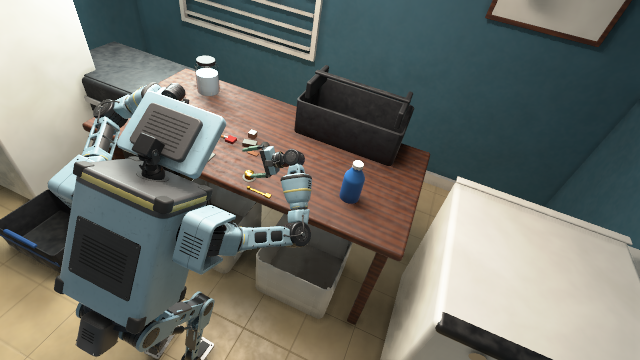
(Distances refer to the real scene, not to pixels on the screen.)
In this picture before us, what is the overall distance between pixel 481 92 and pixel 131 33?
3.281 meters

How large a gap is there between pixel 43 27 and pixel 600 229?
323.9cm

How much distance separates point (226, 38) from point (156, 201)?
257.8 cm

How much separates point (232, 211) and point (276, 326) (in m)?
0.942

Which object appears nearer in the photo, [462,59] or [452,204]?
[452,204]

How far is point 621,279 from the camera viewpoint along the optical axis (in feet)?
4.567

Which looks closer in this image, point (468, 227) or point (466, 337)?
point (466, 337)

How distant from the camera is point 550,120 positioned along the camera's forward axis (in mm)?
2457

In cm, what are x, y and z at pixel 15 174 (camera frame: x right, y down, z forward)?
(-201.7, -3.6, 221.0)

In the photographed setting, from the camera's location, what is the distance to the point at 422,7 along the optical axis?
233.6cm

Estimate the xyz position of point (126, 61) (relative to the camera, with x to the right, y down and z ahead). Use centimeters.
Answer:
(-149.1, -91.3, 257.0)

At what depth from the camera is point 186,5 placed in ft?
9.996

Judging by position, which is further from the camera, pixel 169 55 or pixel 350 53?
pixel 169 55

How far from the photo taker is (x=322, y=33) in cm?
272.0

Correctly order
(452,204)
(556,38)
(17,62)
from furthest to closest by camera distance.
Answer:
(556,38)
(17,62)
(452,204)

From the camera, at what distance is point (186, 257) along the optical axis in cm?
101.9

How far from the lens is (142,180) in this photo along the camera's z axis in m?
1.049

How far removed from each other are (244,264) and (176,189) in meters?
1.315

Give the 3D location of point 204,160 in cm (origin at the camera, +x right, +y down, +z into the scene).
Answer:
(-37.4, -6.3, 107.9)

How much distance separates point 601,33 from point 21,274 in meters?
3.796

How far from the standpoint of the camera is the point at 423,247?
6.279 ft

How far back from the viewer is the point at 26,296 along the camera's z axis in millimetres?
1920

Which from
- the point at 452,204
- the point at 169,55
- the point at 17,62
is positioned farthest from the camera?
the point at 169,55
